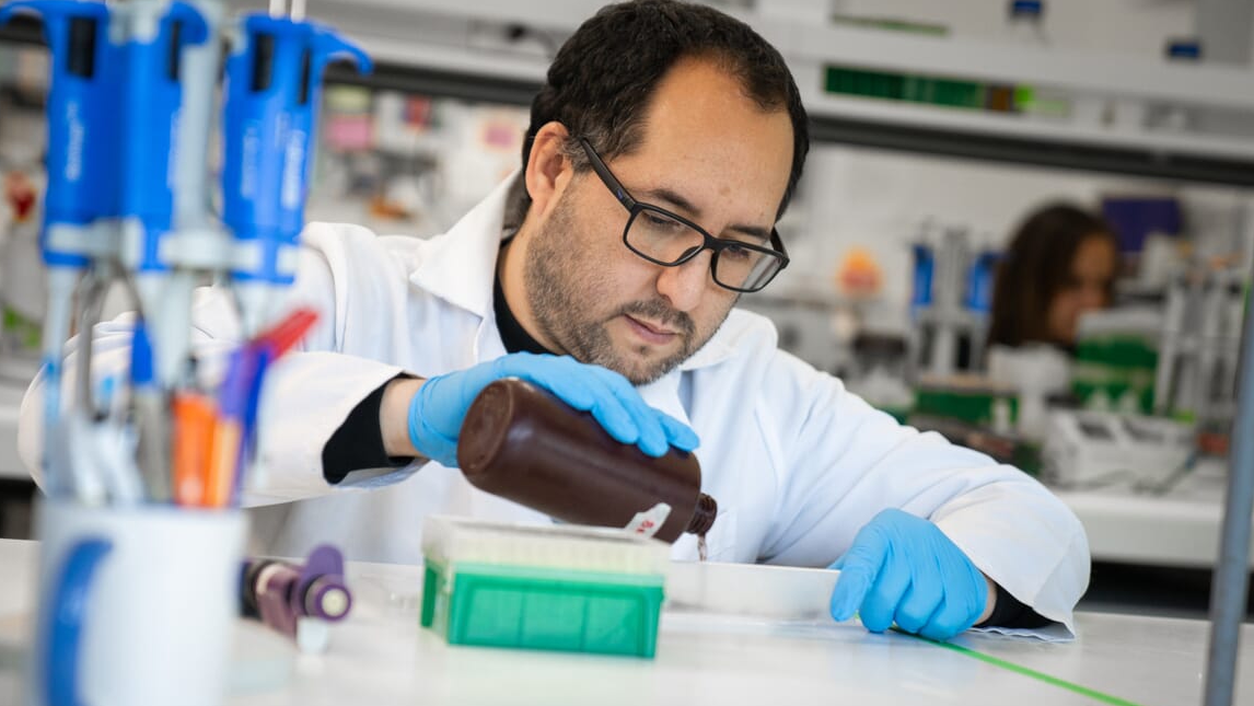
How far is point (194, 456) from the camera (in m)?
0.675
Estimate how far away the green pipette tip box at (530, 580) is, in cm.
101.5
